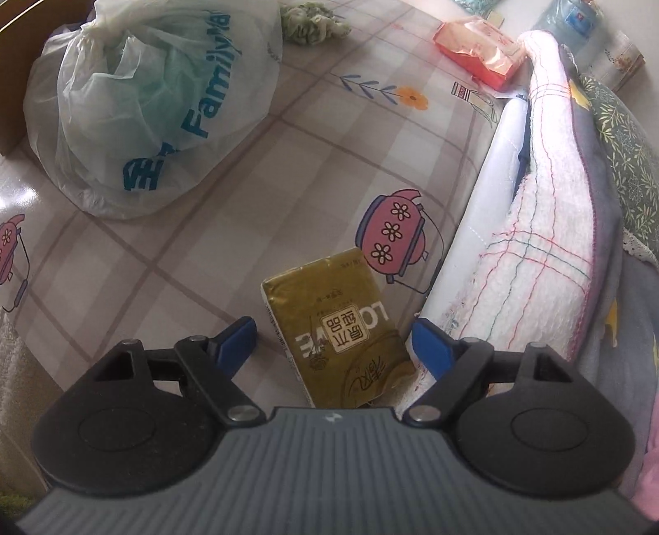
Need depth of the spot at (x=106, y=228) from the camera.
16.0 centimetres
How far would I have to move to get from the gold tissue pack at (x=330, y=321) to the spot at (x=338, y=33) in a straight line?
29.7 centimetres
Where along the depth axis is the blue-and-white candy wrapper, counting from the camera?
I can't see the blue-and-white candy wrapper here.
